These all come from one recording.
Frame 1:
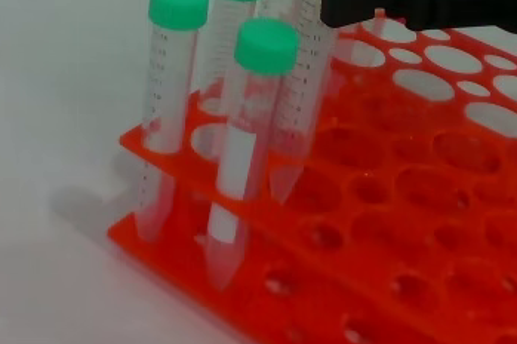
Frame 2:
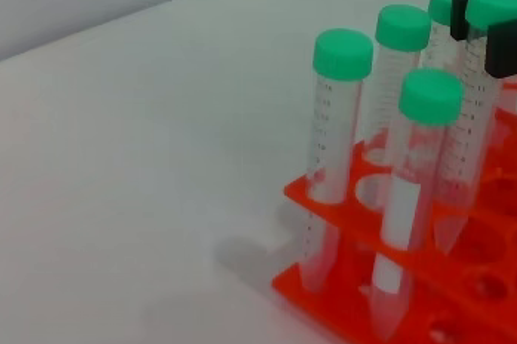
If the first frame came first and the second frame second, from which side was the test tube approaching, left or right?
left
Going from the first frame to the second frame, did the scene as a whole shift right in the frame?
yes
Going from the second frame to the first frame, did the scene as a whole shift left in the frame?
yes
